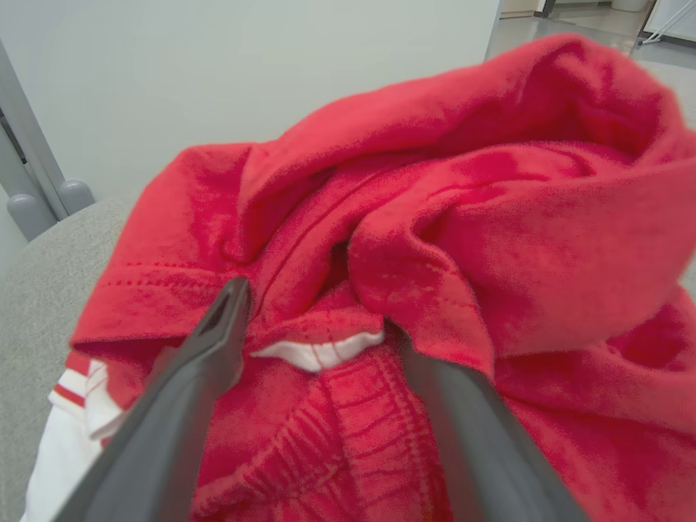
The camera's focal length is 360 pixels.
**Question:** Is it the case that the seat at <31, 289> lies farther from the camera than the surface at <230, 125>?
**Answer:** no

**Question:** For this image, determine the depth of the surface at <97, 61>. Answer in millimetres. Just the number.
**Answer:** 430

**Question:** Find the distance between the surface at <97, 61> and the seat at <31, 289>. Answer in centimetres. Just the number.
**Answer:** 38.6

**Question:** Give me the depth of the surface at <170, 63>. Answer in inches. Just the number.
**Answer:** 19.2

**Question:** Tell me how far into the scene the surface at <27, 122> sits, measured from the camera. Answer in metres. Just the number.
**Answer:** 0.416

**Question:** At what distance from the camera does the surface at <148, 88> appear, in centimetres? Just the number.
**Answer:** 48.7

